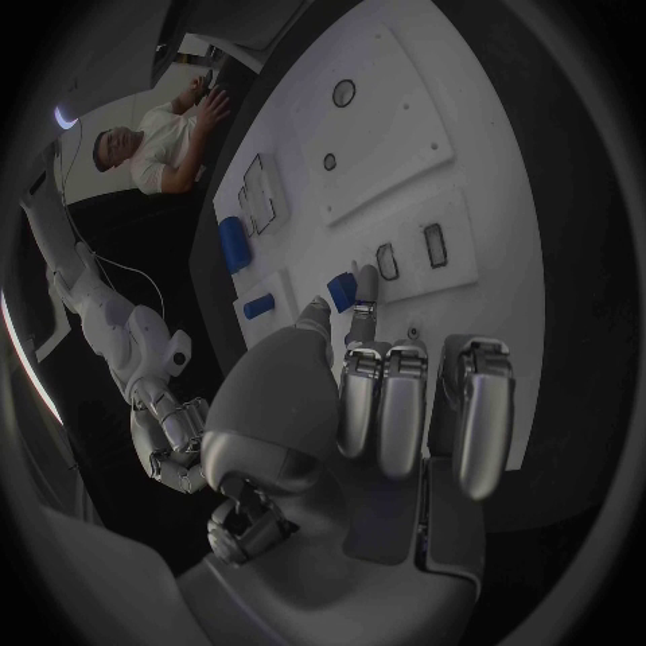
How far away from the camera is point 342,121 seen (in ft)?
0.359

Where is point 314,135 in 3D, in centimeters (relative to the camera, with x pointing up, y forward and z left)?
(13.0, 12.5, 1.1)

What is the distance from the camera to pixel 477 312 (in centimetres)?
10.7

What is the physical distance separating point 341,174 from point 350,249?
0.050 m

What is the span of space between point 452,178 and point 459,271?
0.051 meters

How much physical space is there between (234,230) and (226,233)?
11 mm

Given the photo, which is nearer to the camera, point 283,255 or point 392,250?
point 392,250

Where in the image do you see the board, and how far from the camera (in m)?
(381, 131), 0.098 m

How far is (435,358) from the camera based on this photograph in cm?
13.7

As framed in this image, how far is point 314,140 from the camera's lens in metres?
0.128

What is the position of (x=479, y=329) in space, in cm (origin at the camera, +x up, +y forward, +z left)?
(-0.3, 10.8, -11.4)

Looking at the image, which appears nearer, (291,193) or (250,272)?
(291,193)

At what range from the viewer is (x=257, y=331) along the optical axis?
264 mm

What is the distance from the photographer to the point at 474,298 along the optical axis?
4.14 inches

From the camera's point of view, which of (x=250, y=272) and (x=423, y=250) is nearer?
(x=423, y=250)

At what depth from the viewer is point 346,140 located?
114 mm

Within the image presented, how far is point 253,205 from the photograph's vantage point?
0.182 meters

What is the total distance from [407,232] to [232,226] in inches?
8.39
